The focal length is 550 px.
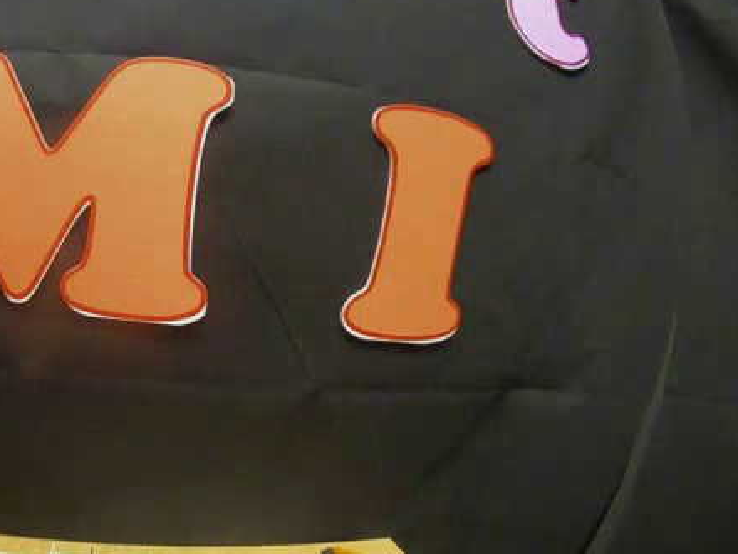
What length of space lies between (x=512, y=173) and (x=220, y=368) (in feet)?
1.465

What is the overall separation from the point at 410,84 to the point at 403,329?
12.52 inches

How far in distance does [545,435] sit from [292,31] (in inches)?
27.33

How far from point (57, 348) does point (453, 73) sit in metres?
0.587

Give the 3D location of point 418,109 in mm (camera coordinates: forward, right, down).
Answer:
(597, 70, -212)

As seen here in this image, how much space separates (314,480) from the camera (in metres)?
0.654

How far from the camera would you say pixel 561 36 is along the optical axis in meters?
0.692

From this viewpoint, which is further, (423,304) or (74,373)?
(423,304)

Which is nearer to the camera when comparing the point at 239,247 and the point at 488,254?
the point at 239,247

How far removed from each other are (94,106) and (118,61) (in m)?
0.064

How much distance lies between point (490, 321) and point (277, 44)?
443 millimetres

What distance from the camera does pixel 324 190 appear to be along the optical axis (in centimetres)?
56.8

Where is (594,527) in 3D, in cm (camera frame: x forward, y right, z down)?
(87.4, 48.6, 49.5)

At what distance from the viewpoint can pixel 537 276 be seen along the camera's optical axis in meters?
0.701

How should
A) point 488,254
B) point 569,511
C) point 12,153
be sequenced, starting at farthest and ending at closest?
1. point 569,511
2. point 488,254
3. point 12,153

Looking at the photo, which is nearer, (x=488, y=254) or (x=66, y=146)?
(x=66, y=146)

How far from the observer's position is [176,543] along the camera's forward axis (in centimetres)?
61.4

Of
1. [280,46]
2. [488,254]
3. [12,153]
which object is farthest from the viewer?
[488,254]

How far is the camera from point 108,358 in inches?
20.23

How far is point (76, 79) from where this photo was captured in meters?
0.458

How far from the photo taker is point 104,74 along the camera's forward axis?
0.469 metres

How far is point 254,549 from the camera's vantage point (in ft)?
2.164

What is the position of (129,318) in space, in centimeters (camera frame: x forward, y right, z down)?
(51.0, -24.2, 4.7)
